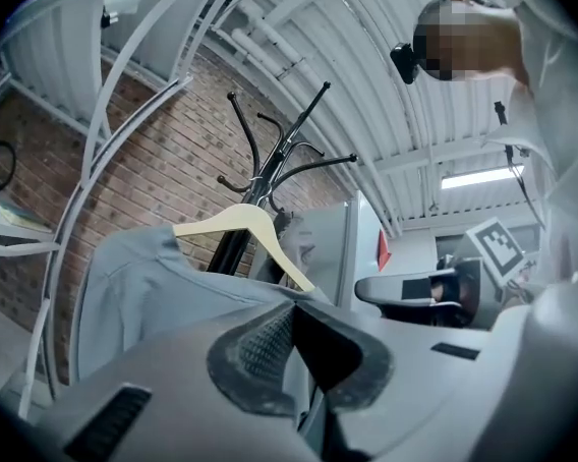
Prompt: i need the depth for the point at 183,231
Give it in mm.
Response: around 212 millimeters

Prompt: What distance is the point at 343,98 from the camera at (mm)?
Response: around 1191 millimeters

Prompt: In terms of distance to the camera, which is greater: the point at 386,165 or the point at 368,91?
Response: the point at 386,165

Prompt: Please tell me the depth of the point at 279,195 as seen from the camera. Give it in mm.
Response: around 1076 millimeters

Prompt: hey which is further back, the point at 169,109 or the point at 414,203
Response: the point at 414,203

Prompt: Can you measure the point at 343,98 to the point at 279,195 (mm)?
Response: around 1253 millimeters

